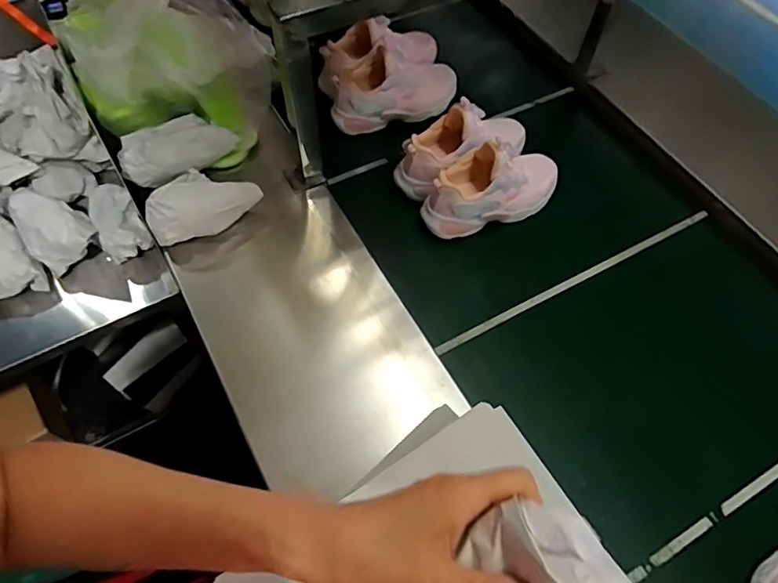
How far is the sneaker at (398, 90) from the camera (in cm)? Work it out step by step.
Edge pixels: (332, 106), (457, 77)
Real size parallel to the image plane ≈ 20.4 cm
Size in pixels = √((457 - 332)² + (106 - 77)²) = 128 px
Focal length ≈ 540 px
Distance from the camera = focal length · real size / size in pixels = 540 · 20.4 / 128 = 86.1 cm
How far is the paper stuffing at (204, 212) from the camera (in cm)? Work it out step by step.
Edge pixels: (154, 237), (257, 185)
Real size parallel to the image plane ≈ 15.3 cm
Size in pixels = √((257 - 154)² + (237 - 185)²) = 115 px
Distance from the camera = focal length · real size / size in pixels = 540 · 15.3 / 115 = 71.8 cm
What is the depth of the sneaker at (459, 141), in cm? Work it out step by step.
Edge pixels: (395, 183), (520, 123)
Real size parallel to the image plane ≈ 19.9 cm
Size in pixels = √((520 - 395)² + (183 - 123)²) = 139 px
Distance from the camera = focal length · real size / size in pixels = 540 · 19.9 / 139 = 77.3 cm
